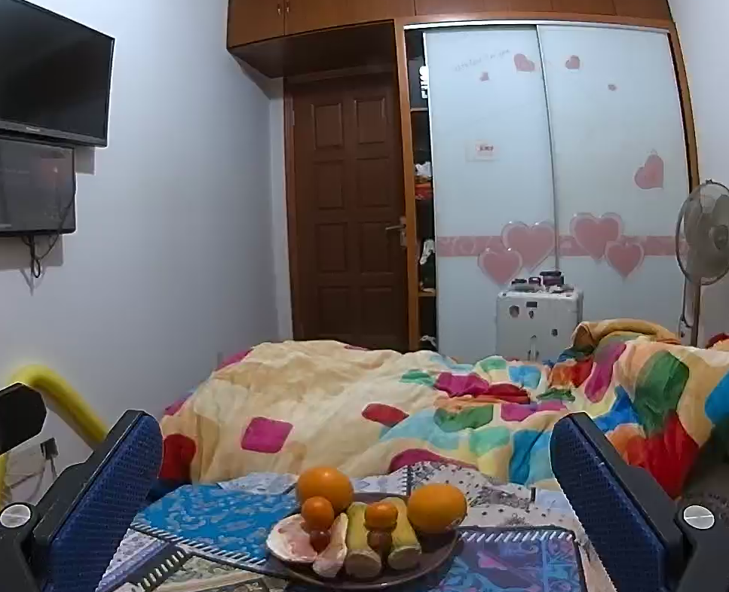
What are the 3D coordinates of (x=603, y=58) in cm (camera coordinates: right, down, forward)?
(122.9, -120.6, 193.3)

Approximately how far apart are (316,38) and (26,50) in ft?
5.548

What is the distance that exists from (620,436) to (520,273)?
1.574 metres

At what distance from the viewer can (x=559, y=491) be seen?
63.3 cm

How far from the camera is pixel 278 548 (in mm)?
394

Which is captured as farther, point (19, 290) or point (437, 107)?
point (437, 107)

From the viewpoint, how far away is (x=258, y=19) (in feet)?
7.546

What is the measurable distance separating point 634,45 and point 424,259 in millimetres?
1643

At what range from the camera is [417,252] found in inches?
90.55

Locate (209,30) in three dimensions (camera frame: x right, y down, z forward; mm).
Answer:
(-845, -1455, 2158)

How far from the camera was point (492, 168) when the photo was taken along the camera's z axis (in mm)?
2175

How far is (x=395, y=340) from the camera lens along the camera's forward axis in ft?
9.722

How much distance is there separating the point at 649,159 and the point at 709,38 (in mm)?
723

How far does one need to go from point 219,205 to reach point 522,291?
159.3 cm

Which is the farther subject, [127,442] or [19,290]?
[19,290]

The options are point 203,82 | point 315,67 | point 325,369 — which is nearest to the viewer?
point 325,369

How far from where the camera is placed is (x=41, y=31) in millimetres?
1030

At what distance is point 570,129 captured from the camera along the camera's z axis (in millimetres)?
2037

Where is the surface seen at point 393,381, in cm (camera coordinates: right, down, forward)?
(6.8, 20.3, 109.9)

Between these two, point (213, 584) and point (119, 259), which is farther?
point (119, 259)

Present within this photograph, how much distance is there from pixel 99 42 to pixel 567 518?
1.871 metres

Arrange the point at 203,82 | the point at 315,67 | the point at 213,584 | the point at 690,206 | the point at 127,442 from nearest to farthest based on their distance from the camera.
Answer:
the point at 127,442 < the point at 213,584 < the point at 690,206 < the point at 203,82 < the point at 315,67

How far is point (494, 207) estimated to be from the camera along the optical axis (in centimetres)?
219.3
